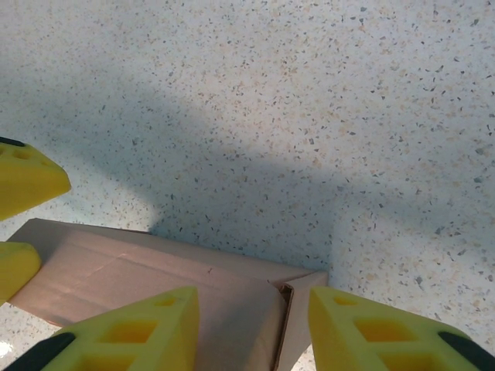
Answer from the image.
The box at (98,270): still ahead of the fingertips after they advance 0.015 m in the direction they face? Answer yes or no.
yes
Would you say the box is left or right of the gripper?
Confirmed: left.
